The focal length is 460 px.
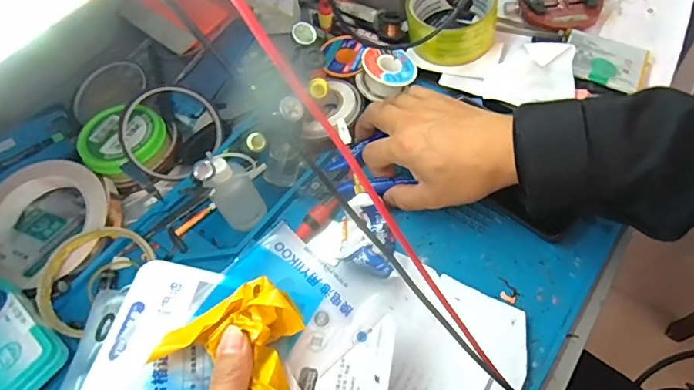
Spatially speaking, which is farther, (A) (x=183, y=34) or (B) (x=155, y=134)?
(A) (x=183, y=34)

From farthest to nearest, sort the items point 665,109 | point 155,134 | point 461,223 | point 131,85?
point 131,85, point 155,134, point 461,223, point 665,109

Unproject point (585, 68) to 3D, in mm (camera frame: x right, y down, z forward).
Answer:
(226, -119, 411)

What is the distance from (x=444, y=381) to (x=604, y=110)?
0.224 m

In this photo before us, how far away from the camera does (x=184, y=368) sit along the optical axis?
0.285 m

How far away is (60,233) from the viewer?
0.437 m

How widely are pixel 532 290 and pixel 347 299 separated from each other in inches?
6.01

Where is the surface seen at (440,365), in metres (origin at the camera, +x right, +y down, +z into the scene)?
(0.071, 0.127, 0.340)

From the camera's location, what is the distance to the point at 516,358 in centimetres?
33.1

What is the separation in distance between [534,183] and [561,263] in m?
0.097

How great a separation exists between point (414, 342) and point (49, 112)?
1.436 ft

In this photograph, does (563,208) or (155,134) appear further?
(155,134)

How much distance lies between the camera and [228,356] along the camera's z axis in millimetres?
280

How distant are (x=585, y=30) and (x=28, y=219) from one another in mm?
555

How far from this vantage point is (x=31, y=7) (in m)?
0.202

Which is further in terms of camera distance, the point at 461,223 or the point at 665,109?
the point at 461,223

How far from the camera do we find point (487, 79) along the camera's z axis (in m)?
0.434

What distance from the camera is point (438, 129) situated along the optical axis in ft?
1.120

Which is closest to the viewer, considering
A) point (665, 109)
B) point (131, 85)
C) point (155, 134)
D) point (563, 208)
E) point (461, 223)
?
point (665, 109)

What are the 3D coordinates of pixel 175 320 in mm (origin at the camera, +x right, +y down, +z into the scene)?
(-103, 77, 304)

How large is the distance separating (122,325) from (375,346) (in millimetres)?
155

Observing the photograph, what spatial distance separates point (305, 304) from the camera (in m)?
0.323

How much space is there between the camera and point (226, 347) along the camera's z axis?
0.929 feet
